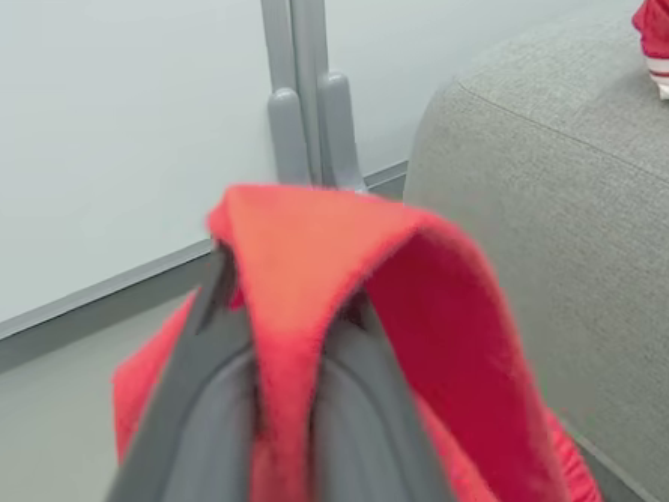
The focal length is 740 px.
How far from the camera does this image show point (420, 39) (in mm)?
915

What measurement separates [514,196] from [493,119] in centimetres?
6.6

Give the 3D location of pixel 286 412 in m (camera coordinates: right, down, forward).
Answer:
(-0.005, 0.016, 0.076)

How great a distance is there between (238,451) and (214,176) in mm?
781

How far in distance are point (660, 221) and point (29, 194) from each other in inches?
22.30

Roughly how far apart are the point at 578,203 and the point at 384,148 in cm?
47.7

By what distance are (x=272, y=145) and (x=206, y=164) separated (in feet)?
0.279

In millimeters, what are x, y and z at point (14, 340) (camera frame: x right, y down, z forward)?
(-381, 108, 859)

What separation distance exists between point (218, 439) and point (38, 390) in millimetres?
800

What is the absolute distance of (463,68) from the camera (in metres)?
0.628

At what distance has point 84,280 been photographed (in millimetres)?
806

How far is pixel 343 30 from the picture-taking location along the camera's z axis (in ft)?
2.768

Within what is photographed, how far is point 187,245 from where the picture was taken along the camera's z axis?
2.825 ft

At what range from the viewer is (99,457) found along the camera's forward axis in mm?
720

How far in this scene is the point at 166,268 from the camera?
86.0cm

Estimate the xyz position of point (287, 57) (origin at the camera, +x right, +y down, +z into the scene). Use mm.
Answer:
(-52, -221, 824)

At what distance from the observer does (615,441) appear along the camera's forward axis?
1.767 feet

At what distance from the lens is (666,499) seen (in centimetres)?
52.0
